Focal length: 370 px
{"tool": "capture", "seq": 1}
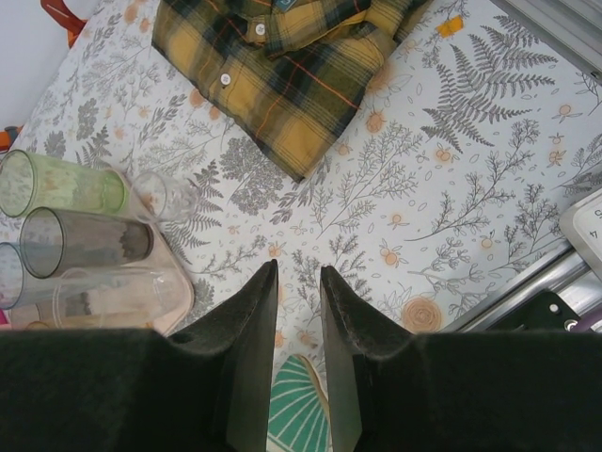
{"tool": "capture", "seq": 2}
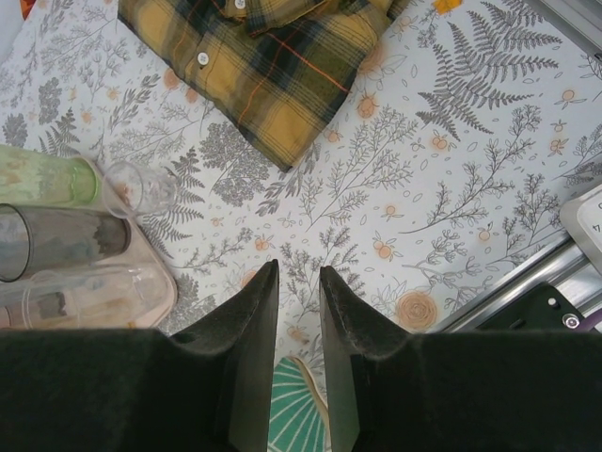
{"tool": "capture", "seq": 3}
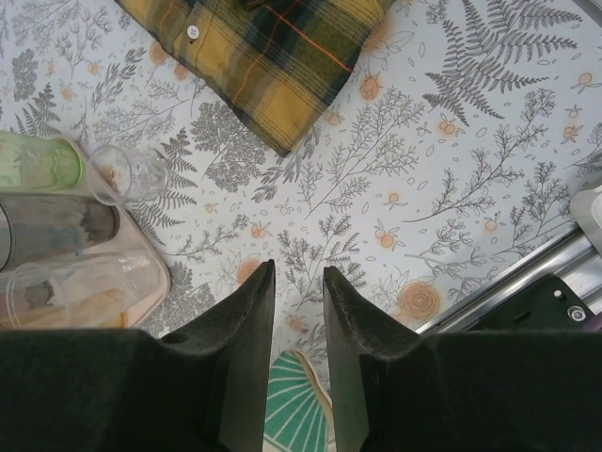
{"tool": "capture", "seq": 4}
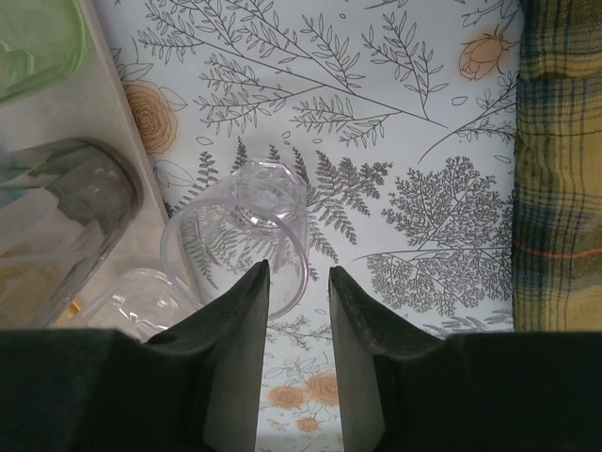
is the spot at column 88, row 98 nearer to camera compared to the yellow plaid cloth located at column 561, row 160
No

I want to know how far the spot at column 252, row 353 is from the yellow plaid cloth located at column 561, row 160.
Approximately 15.1 cm

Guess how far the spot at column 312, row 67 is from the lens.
Approximately 17.8 cm

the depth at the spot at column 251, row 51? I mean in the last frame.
Approximately 17.8 cm

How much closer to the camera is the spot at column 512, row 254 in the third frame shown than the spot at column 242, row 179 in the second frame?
10.8 cm

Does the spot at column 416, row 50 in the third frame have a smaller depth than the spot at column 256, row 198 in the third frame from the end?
Yes

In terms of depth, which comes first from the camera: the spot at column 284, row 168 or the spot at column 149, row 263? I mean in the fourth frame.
The spot at column 284, row 168

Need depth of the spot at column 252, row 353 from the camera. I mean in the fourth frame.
Approximately 9.7 cm

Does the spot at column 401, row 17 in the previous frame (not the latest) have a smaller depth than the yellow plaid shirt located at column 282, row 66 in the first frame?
Yes

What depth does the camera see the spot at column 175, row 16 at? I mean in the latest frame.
Approximately 17.5 cm

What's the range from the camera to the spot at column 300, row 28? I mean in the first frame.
Approximately 41.2 cm

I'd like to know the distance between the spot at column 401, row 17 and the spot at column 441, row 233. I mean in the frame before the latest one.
Approximately 20.2 cm

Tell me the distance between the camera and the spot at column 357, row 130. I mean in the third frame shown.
Approximately 36.1 cm

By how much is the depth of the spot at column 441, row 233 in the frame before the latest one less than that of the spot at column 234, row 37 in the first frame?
9.4 cm

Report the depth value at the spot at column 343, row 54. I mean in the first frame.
Approximately 38.6 cm

